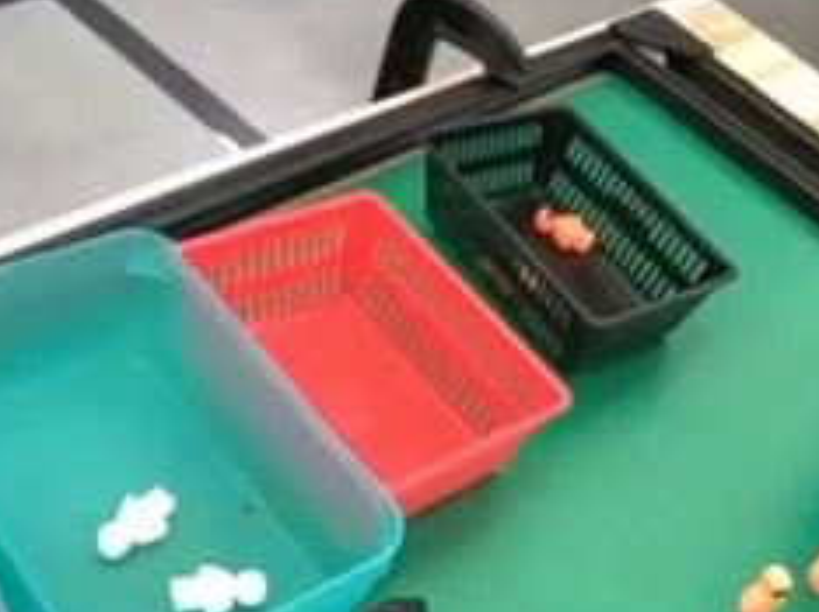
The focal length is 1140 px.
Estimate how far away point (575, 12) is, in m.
2.704
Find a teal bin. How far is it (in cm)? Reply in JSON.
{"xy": [85, 389], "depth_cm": 48.8}
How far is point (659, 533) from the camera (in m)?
0.548
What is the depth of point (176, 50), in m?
2.112
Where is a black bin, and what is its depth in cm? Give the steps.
Position in the image: (530, 145)
Opposite edges: (458, 131), (661, 334)
Size in the image = √((661 - 458)² + (334 - 131)²) = 287 px
True size ≈ 16.3 cm
Distance = focal length × true size / size in the image = 1140 × 16.3 / 287 = 64.7 cm
